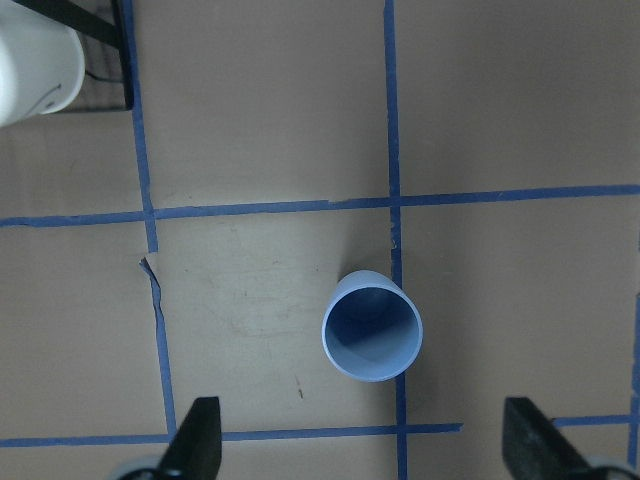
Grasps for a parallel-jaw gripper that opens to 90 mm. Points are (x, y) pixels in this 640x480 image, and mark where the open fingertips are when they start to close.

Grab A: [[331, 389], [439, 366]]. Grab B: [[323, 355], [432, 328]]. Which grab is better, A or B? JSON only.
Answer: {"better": "B", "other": "slips"}

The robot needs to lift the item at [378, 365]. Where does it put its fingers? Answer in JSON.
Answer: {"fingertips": [[317, 341], [427, 313]]}

